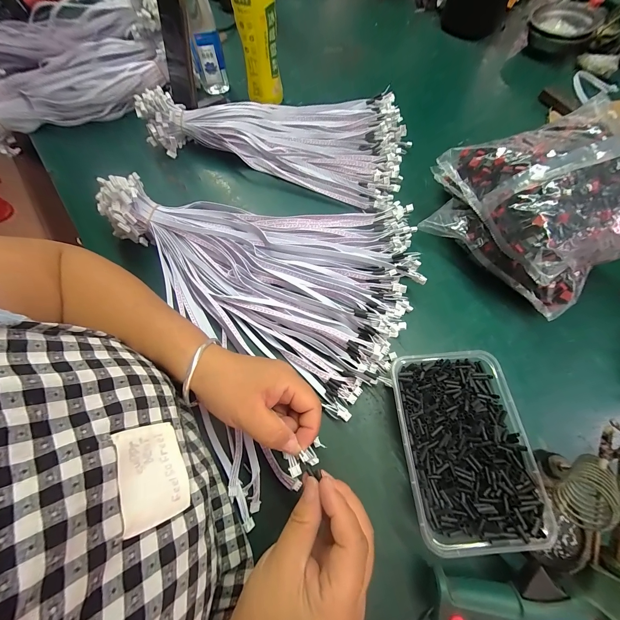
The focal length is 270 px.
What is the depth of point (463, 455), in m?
0.247
